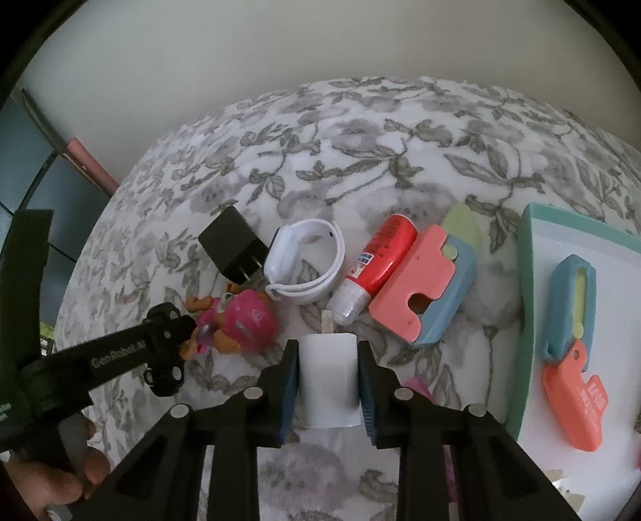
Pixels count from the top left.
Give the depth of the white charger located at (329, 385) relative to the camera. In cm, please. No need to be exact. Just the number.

10

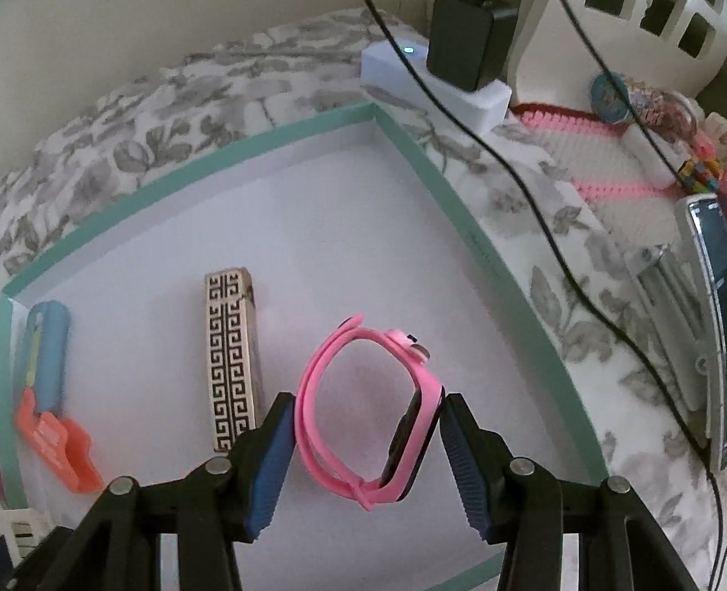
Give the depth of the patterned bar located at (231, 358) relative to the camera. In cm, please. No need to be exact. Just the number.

13

